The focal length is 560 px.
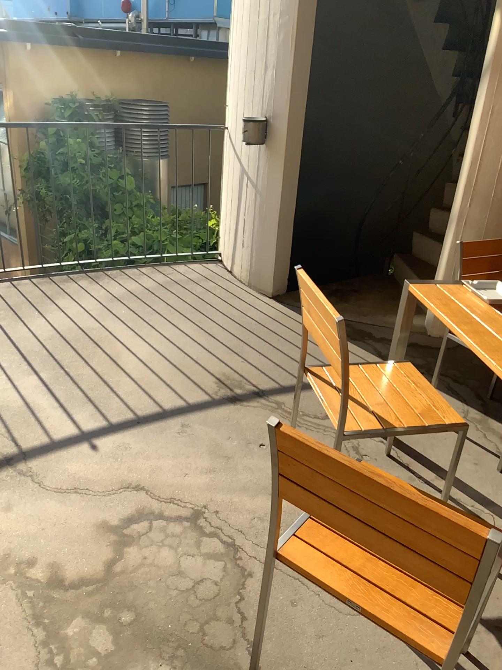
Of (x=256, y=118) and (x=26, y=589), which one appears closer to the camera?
(x=26, y=589)

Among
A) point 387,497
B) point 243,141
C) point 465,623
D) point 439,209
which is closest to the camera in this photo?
point 387,497

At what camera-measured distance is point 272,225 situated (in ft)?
12.3

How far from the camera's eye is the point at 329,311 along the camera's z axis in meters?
1.98

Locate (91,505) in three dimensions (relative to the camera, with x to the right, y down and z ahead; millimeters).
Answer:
(-577, 618, 2010)

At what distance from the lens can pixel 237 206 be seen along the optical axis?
4117 millimetres

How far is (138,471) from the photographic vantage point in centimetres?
220

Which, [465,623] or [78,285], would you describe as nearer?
[465,623]

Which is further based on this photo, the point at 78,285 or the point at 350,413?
the point at 78,285

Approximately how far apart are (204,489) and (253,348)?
1.20m

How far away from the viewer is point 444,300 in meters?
2.09

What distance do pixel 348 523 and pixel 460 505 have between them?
1.12 metres

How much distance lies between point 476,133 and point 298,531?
2.52 meters

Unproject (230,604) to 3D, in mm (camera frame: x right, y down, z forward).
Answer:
(-66, 819, 1689)

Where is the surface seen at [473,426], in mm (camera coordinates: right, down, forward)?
(1068, 452, 2701)

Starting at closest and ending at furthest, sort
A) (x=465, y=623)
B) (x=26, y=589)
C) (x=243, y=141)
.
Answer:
1. (x=465, y=623)
2. (x=26, y=589)
3. (x=243, y=141)

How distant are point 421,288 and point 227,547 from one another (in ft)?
3.94

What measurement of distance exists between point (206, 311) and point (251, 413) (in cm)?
115

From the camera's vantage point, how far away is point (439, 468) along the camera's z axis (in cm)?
235

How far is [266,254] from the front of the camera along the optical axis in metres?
3.85

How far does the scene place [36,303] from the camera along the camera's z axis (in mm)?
3576

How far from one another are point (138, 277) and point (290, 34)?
189cm

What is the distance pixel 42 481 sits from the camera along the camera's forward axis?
2.10 m
